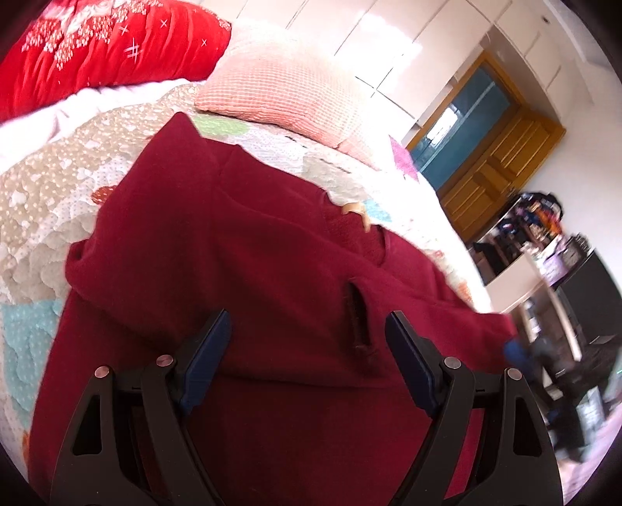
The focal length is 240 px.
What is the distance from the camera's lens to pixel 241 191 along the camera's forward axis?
0.19 metres

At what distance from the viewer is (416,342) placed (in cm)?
8.5

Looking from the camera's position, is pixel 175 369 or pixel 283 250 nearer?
pixel 175 369

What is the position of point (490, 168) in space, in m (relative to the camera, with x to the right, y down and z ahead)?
(2.095, -0.987, 2.029)

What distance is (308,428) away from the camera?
0.10m

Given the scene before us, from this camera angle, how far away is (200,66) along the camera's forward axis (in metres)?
0.34

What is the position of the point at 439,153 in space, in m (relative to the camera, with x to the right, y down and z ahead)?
(1.679, -1.289, 2.540)

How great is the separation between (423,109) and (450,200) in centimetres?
138.4

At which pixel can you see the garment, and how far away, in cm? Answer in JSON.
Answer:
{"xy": [241, 273], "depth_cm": 13.6}

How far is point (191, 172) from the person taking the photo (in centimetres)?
13.5

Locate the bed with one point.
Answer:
(58, 187)

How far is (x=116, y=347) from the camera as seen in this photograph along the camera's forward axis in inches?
3.02

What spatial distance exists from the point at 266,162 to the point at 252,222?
0.447 feet

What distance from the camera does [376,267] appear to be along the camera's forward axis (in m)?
0.21

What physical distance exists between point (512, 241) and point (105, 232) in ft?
7.31

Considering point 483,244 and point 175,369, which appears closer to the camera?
point 175,369

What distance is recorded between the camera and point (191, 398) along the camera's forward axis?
61 mm

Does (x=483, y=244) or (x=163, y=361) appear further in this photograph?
(x=483, y=244)

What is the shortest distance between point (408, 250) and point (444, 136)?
9.888 ft
